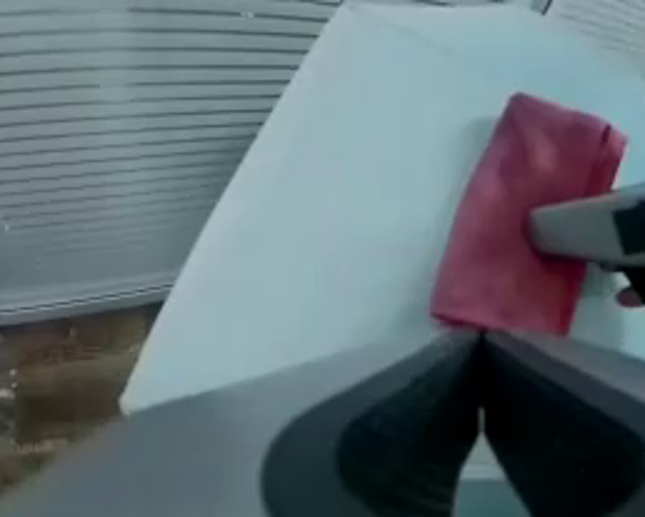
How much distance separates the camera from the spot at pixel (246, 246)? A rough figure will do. Approx. 24 centimeters
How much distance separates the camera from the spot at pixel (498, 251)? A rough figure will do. Approx. 18 centimeters
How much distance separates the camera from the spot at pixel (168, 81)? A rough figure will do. Approx. 45 centimeters
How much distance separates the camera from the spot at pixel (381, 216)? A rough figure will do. Approx. 24 centimeters
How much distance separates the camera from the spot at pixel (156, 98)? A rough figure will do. Approx. 47 centimeters
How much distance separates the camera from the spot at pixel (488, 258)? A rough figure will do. Approx. 19 centimeters
